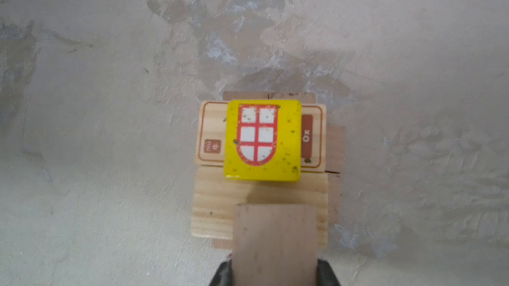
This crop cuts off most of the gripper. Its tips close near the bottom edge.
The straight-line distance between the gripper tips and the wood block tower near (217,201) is 3.8 centimeters.
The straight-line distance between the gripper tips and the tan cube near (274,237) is 1.7 centimeters.
